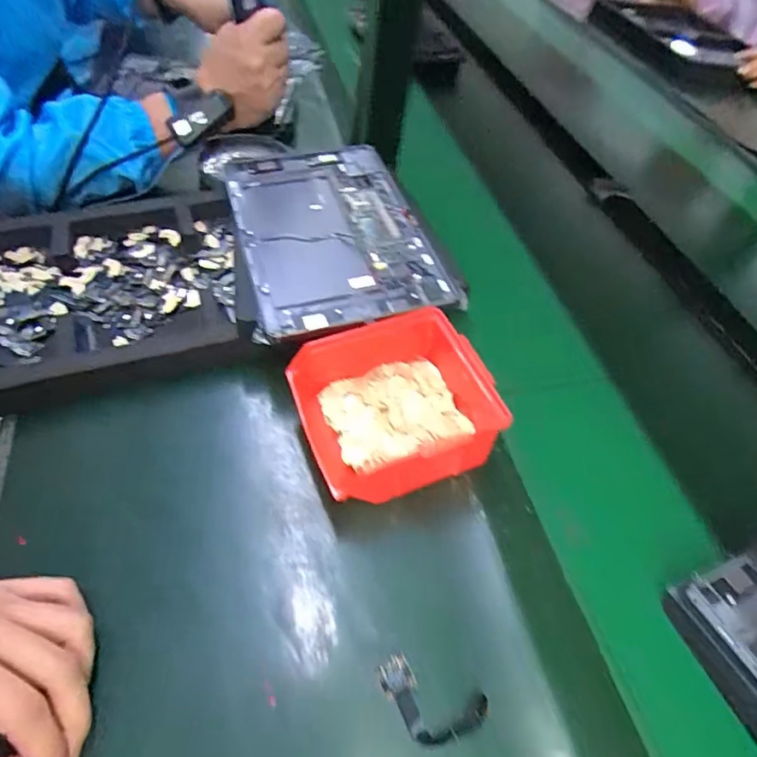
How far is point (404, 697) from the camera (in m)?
0.291
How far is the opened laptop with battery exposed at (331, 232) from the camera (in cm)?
50.7
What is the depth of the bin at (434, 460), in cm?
39.3
